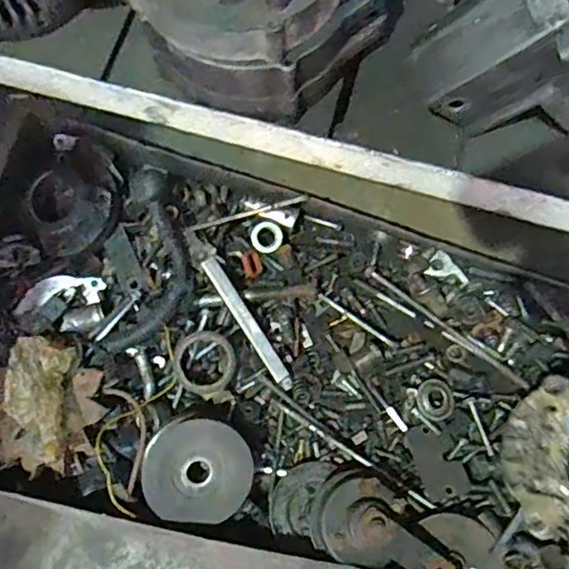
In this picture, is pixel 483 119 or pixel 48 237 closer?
pixel 483 119

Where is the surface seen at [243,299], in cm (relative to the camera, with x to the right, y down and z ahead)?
(-3.4, 1.3, 48.1)

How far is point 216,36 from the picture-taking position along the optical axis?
1.207 ft

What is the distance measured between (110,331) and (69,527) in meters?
0.16

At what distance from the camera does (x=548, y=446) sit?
0.43 m

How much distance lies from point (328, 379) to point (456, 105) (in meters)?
0.23

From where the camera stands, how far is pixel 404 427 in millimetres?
464

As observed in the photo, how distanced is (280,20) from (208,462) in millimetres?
305

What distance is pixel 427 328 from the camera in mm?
496

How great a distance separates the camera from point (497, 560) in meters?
0.42

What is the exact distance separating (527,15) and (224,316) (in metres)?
0.30

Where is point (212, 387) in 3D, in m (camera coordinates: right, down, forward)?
(-0.057, 0.082, 0.458)

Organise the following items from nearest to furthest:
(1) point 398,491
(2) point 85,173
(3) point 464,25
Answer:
1. (3) point 464,25
2. (1) point 398,491
3. (2) point 85,173

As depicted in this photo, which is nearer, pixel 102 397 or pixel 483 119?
pixel 483 119

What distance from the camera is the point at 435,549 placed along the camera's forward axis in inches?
16.37

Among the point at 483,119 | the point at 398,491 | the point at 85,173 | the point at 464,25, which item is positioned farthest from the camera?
the point at 85,173

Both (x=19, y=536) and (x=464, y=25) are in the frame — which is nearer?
(x=464, y=25)

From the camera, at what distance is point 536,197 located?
15.95 inches

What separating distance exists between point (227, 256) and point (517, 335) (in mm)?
255

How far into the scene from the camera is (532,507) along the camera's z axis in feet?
1.32

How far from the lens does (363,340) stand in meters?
0.50

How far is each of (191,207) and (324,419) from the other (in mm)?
221

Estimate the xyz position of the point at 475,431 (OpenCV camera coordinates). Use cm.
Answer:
(15.3, 11.8, 46.2)
